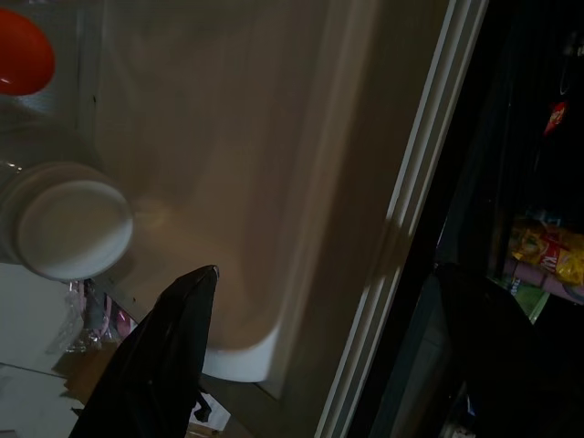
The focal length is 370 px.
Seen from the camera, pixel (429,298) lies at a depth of 11.3 cm.
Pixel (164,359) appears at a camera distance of 7.4 cm.
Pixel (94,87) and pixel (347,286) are 22.8 cm apart.
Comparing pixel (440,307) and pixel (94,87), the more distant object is pixel (94,87).
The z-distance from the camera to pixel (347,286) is 12.1 cm.
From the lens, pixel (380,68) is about 11.1 cm away.
